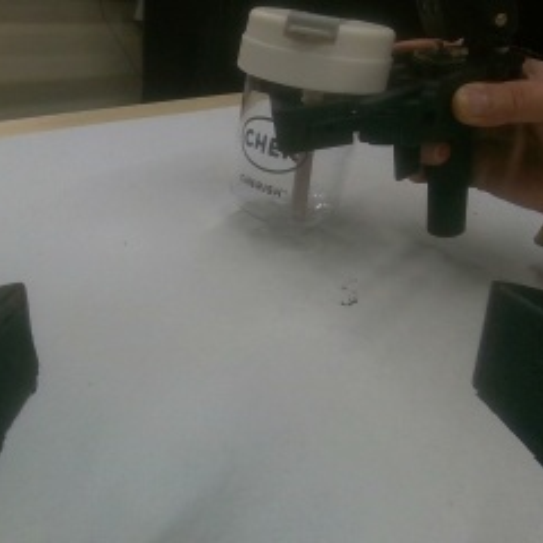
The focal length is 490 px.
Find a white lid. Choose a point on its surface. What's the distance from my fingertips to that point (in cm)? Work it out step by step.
Where the fingertips would meet: at (247, 304), depth ≈ 11.4 cm
White lid: at (306, 50), depth ≈ 23.9 cm
Ahead = object depth - fingertip depth = 23.9 - 11.4 = 12.5 cm
Right of the fingertips ≈ 3.9 cm
Down from the fingertips ≈ -11.5 cm
Total distance = √(ahead² + right² + down²) = √(12.5² + 3.9² + (-11.5)²) = 17.4 cm
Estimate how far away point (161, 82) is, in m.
1.64
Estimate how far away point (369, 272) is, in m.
0.30
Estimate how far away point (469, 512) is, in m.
0.17
